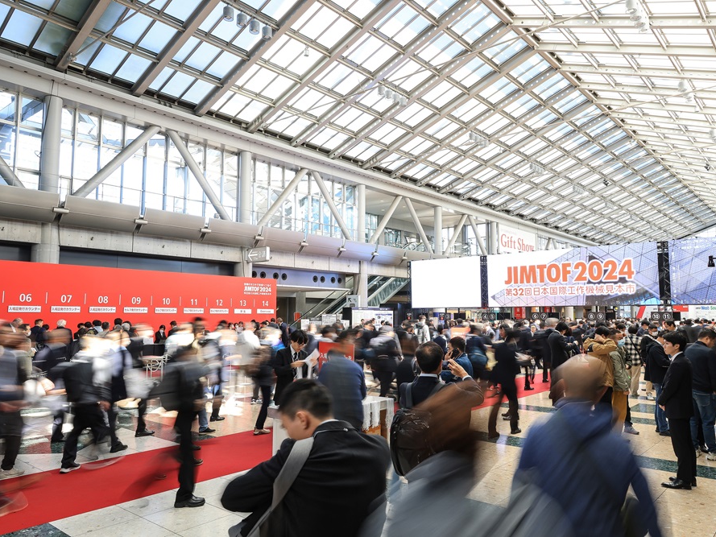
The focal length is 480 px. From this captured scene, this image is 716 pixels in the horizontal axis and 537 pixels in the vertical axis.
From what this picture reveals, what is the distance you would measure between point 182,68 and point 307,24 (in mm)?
4583

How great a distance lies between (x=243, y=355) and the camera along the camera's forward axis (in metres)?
9.12

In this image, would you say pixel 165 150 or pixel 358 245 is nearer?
pixel 165 150

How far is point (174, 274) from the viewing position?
1616 centimetres

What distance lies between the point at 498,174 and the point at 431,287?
32.0 feet

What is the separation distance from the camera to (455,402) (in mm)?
1555

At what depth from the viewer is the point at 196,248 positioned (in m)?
19.6

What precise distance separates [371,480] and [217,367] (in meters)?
5.54

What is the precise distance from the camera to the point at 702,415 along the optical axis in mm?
5544

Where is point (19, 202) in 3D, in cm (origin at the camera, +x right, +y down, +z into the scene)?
(-979, -191, 1429)

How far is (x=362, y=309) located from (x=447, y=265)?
6.11 m

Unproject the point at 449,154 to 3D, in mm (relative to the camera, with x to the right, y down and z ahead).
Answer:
(4893, -6132, 25664)

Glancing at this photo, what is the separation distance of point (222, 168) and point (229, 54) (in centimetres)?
550

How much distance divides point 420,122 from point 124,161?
1261cm

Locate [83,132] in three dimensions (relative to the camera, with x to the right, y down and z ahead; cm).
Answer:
(-963, -478, 1724)

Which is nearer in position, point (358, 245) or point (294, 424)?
point (294, 424)

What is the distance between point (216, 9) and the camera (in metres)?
14.6

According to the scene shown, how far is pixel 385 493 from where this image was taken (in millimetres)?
2017

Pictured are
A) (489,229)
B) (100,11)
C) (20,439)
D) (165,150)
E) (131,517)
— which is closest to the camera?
(131,517)

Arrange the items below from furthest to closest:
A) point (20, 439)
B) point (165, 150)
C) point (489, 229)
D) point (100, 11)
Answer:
point (489, 229)
point (165, 150)
point (100, 11)
point (20, 439)

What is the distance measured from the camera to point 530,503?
1.55 meters

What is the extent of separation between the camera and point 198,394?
4.39m

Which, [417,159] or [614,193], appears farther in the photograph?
[614,193]
